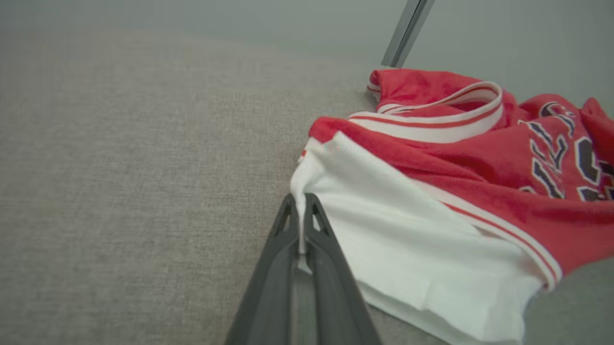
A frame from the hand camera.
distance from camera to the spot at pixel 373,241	12.1 centimeters
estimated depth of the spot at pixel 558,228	13.1 centimeters
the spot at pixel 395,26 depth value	57.1 centimeters
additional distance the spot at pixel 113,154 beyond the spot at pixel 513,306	2.5 centimeters
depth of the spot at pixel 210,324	9.1 centimeters
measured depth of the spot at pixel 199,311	9.3 centimeters
